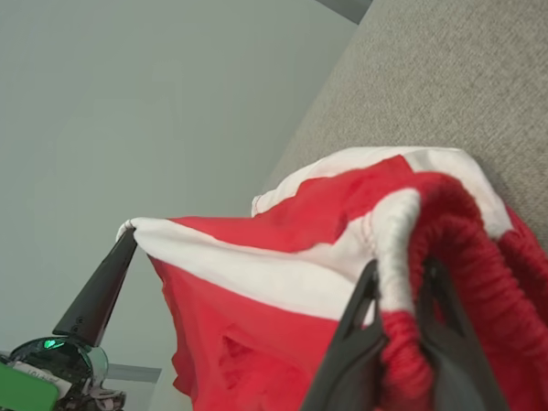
Of pixel (x=381, y=65) and pixel (x=18, y=108), the camera is closer to pixel (x=381, y=65).
The camera is separated from pixel (x=493, y=122) by 164 mm.
Pixel (x=183, y=192) appears at a camera distance of 748 mm.
